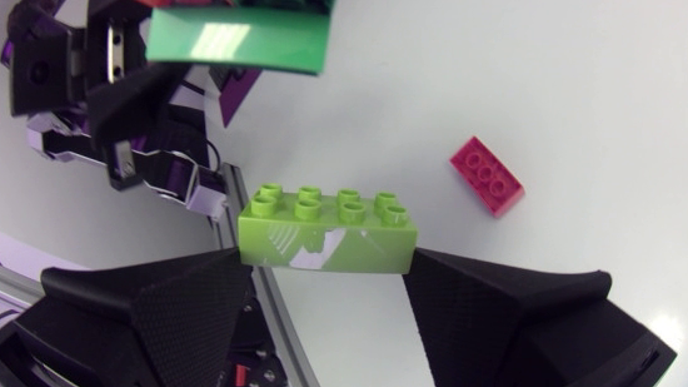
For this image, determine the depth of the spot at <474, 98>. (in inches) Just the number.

9.8

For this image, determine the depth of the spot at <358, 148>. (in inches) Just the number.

13.4

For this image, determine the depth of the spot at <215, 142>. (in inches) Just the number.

29.0

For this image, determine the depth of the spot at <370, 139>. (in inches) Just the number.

13.0

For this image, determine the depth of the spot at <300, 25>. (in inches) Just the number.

2.8

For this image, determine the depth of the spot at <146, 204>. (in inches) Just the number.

51.1

